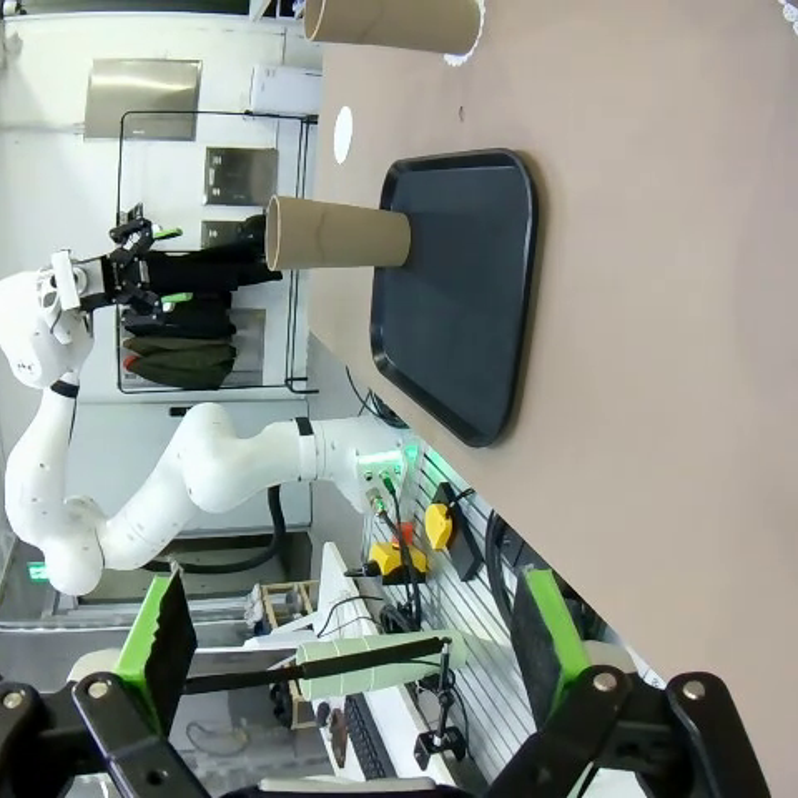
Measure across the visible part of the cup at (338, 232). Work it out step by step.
True size ≈ 7.0 cm
Endpoints: (338, 205), (338, 266)
Apparent size = 266 − 205 = 61 px
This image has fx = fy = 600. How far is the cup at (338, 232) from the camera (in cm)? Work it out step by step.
Depth = focal length × true size ÷ apparent size = 600 × 7.0 ÷ 61 = 68.9 cm
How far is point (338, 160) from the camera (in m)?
0.934
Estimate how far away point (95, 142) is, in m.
3.746
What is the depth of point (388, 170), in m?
0.740
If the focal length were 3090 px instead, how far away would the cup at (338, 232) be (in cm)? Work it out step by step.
Depth = focal length × true size ÷ apparent size = 3090 × 7.0 ÷ 61 = 354.6 cm
